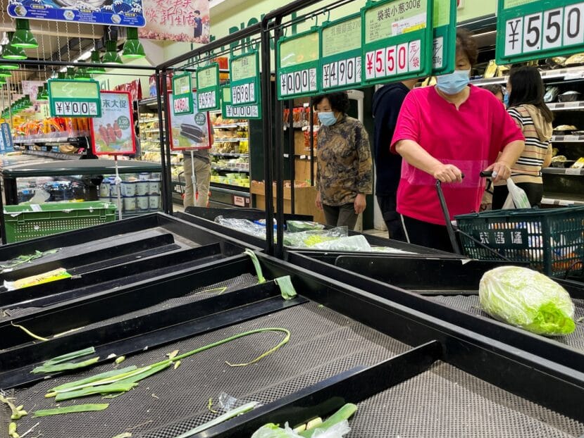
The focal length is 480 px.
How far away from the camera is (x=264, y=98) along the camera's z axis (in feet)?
5.71

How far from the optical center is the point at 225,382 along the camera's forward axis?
3.79 ft

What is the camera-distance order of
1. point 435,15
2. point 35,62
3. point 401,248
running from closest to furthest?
point 435,15 → point 401,248 → point 35,62

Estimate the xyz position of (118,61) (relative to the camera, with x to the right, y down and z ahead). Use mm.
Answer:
(-2131, -1936, 5950)

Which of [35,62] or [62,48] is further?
[62,48]

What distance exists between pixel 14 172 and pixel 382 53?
3787 mm

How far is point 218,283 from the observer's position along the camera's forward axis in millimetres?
1797

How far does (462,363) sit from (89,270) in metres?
1.79

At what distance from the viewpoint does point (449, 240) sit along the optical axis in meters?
2.53

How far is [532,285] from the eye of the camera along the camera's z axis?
131 cm

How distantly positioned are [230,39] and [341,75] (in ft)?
2.38

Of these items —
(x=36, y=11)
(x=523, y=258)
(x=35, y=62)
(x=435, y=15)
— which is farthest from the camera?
(x=36, y=11)

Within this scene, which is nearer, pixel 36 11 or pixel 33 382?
pixel 33 382

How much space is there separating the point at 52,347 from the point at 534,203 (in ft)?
10.7

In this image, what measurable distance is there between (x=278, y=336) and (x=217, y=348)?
0.17 metres

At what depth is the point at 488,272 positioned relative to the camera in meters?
1.44

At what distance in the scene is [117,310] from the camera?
162 centimetres

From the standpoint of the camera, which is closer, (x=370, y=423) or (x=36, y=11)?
(x=370, y=423)

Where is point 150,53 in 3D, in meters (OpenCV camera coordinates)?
(-3.25, -3.79, 11.10)

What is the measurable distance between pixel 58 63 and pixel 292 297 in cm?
231

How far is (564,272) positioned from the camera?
1.79m

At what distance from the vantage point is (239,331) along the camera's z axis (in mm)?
1416

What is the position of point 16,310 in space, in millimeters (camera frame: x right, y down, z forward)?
(-1030, 341, 1813)
